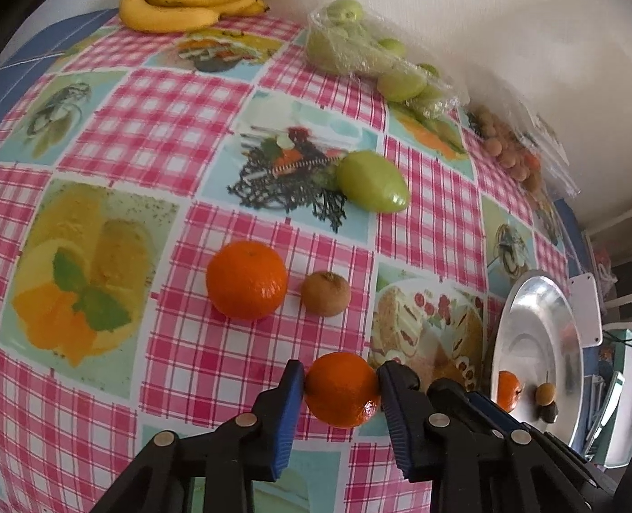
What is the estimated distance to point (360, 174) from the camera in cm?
17.0

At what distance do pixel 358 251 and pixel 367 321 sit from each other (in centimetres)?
4.6

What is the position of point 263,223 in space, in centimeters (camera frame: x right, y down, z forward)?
(-3.2, -2.1, 16.9)

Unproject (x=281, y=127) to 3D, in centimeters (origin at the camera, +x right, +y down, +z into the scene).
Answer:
(-2.9, -10.2, 20.1)

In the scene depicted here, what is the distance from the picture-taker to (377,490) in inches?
5.03

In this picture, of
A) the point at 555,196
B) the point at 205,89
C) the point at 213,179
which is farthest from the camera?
the point at 555,196

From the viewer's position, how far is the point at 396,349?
0.170m

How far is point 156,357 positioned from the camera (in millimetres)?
122

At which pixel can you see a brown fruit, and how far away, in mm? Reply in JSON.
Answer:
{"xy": [326, 293], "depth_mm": 143}

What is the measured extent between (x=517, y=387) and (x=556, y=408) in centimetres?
12.4

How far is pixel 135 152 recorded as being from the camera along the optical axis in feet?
0.510

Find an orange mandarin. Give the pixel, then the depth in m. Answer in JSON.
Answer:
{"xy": [341, 393], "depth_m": 0.106}

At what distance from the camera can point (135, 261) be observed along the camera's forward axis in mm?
135

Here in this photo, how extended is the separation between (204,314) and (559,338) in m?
0.383

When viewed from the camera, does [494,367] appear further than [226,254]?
Yes

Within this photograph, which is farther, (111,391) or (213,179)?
(213,179)

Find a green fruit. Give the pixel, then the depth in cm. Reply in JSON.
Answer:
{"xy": [373, 182], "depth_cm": 17.0}

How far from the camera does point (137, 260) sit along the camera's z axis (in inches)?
5.34

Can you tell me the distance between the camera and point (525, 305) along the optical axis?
0.760 feet

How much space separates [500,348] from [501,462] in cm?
13.7
